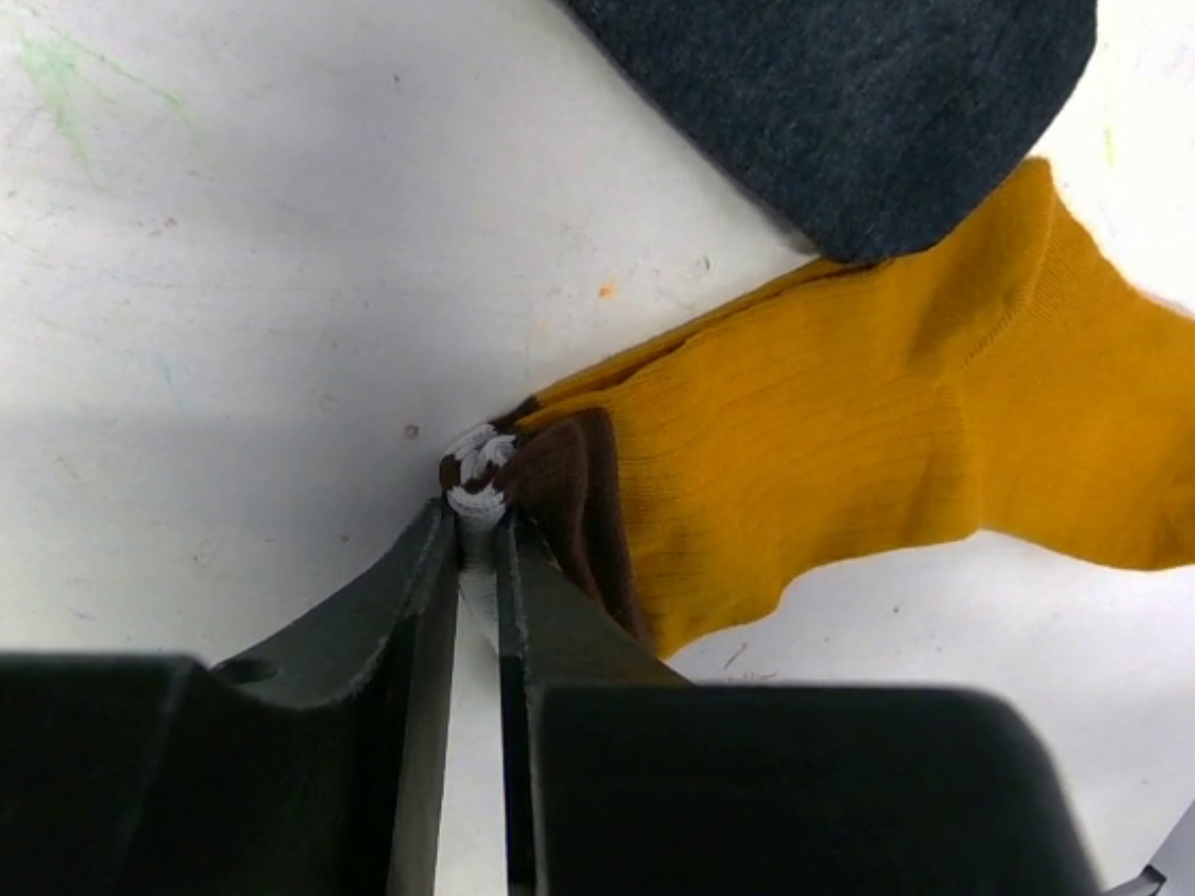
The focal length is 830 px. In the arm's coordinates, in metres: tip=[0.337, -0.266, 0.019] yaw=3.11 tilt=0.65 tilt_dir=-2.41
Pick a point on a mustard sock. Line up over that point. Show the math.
Mustard sock: pixel (985, 383)
Spot straight below the gripper: (479, 520)
Error right in the picture: about 0.138 m
Error up in the picture: about 0.001 m
Picture right, in the arm's axes = (cos(yaw), sin(yaw)) = (cos(3.11), sin(3.11)) = (-1.000, 0.032)
Picture up, in the arm's axes = (-sin(yaw), cos(yaw)) = (-0.032, -1.000)
Move = error right * picture right + error up * picture up = 0.138 * (-1.000, 0.032) + 0.001 * (-0.032, -1.000) = (-0.138, 0.003) m
Target = tip + move = (0.337, -0.266) + (-0.138, 0.003) = (0.199, -0.263) m
Distance to move = sqrt((-0.138)^2 + 0.003^2) = 0.138 m
Lined up to begin with (within 0.02 m)? 0.138 >= 0.02, so no
